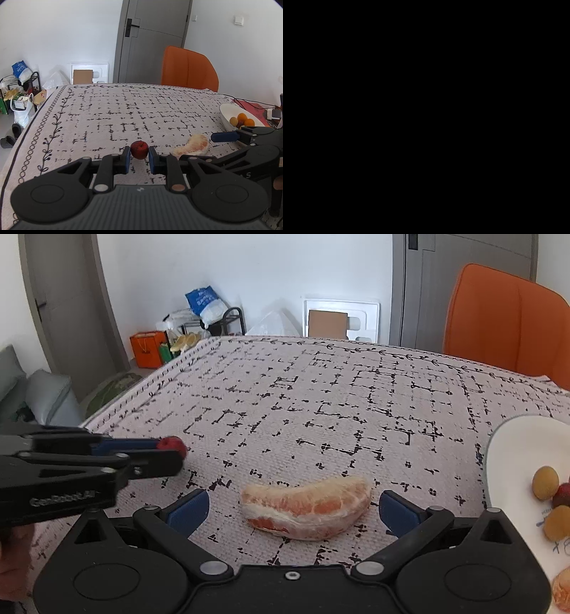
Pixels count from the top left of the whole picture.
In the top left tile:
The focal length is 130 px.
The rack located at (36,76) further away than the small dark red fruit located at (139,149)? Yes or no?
yes

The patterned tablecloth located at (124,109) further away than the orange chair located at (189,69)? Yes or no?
no

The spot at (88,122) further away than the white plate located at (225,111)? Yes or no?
no

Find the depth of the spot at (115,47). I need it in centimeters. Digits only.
137.2

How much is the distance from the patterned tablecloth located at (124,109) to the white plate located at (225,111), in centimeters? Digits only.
28.7

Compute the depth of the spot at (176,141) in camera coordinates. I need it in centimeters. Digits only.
22.8

